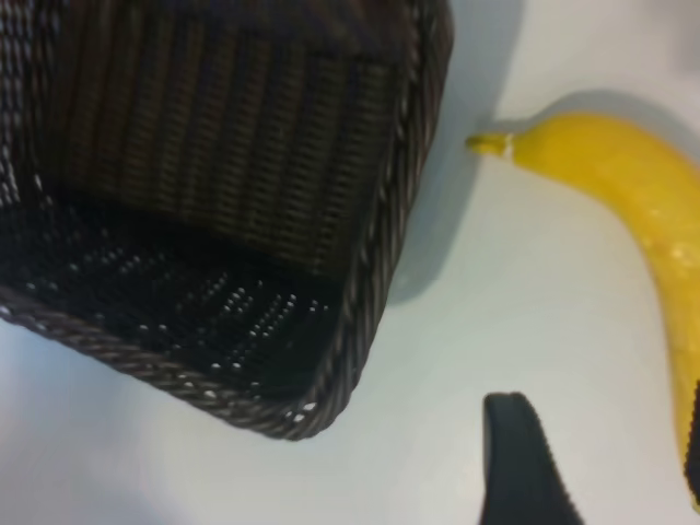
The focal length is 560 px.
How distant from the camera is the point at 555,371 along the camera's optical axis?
279 mm

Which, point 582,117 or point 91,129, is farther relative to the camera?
point 91,129

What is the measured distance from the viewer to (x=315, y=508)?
0.32m

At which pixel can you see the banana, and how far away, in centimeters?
[613, 175], 24.9 centimeters

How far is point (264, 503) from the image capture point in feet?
1.09

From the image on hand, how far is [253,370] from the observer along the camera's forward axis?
10.53 inches

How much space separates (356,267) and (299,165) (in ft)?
0.36

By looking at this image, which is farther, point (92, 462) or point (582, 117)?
point (92, 462)

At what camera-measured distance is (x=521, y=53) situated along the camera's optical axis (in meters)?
0.28

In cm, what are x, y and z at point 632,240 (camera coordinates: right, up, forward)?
(13.3, 0.5, 26.9)

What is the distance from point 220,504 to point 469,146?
10.10 inches

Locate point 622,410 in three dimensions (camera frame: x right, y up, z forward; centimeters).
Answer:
(12.7, -7.6, 26.9)

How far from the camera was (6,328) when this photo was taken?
15.79 inches

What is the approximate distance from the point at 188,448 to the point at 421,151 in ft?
0.82

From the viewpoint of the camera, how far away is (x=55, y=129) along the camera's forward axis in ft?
1.21

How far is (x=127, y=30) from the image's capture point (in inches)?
13.83
